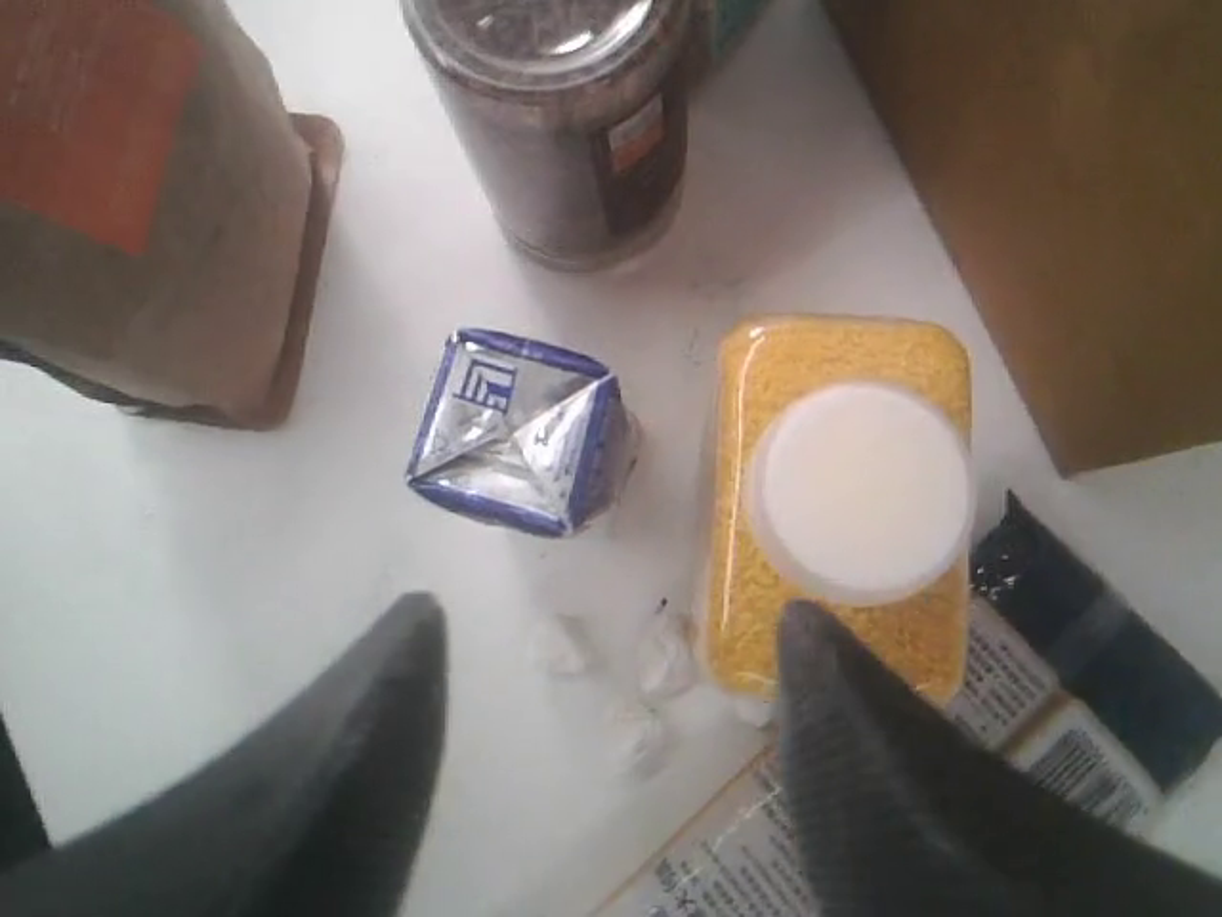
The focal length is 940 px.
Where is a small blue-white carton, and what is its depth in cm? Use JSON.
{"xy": [514, 430], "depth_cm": 23.2}
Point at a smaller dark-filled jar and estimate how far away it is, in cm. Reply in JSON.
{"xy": [552, 117], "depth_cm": 23.5}
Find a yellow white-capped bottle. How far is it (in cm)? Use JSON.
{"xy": [841, 509], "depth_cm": 16.4}
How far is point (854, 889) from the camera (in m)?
0.090
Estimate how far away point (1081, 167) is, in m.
0.234
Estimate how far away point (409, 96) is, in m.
0.366
